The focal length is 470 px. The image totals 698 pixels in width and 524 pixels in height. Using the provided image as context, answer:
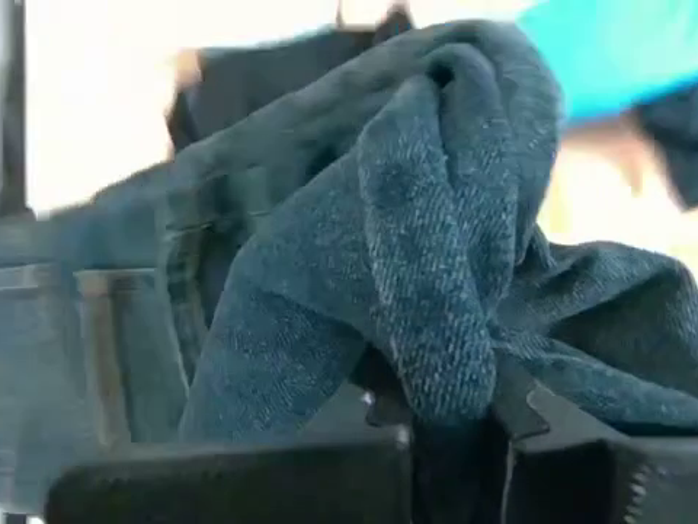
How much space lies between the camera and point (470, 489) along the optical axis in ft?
0.242

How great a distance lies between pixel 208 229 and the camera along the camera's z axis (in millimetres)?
197

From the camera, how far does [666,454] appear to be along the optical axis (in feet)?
0.112

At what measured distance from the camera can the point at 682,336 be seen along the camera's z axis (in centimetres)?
11.2

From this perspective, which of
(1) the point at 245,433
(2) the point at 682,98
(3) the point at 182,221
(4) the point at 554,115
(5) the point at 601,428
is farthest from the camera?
(2) the point at 682,98

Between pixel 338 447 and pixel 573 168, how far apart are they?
303mm

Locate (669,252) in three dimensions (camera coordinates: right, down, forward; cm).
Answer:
(19.3, -0.6, 26.5)

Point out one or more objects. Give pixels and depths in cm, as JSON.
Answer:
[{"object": "dark denim", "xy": [434, 315], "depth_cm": 8.2}]

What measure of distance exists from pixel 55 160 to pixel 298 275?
38.4 centimetres

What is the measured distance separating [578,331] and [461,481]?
0.208 feet

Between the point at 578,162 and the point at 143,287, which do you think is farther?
the point at 578,162

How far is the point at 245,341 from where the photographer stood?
0.401 ft

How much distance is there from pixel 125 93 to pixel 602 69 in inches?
14.22

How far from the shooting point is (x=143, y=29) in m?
0.418

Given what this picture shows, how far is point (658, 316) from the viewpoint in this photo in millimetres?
115

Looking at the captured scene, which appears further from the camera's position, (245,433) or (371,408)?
(245,433)

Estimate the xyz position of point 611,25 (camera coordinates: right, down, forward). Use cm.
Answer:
(15.1, -13.7, 25.8)

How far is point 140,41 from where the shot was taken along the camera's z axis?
1.362 ft
